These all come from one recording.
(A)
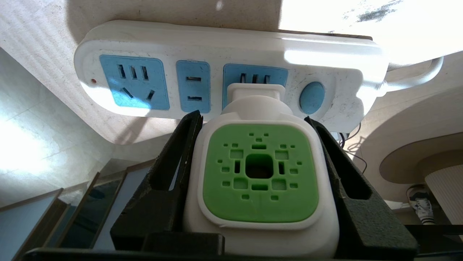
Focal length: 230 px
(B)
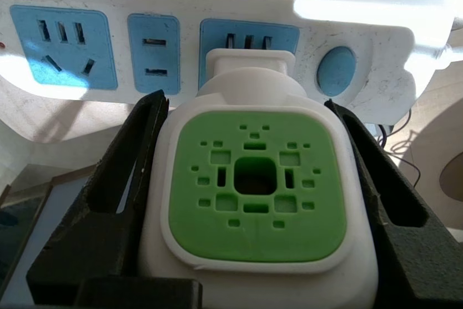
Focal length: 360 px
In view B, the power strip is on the left.
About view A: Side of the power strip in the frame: left.
